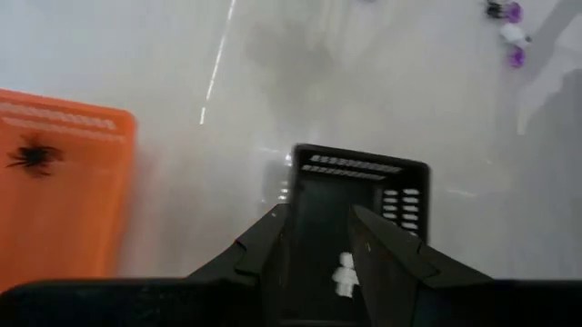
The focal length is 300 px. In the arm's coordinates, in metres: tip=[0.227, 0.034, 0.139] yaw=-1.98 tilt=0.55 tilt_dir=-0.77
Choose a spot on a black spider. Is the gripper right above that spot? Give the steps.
Black spider: at (35, 155)
Spot straight below the gripper: (269, 216)
Offset right in the image ≈ -0.173 m
Offset up in the image ≈ 0.044 m
Image right, in the arm's axes = (cos(yaw), sin(yaw)) = (cos(-1.98), sin(-1.98)) = (-0.398, -0.917)
Image up, in the arm's axes = (-sin(yaw), cos(yaw)) = (0.917, -0.398)
Move = offset right * image right + offset up * image up = -0.173 * (-0.398, -0.917) + 0.044 * (0.917, -0.398) = (0.109, 0.141) m
Goal = tip + move = (0.227, 0.034) + (0.109, 0.141) = (0.336, 0.175) m
Length of the move = sqrt(0.109^2 + 0.141^2) = 0.178 m
Lined up (within 0.02 m)? 0.178 >= 0.02, so no
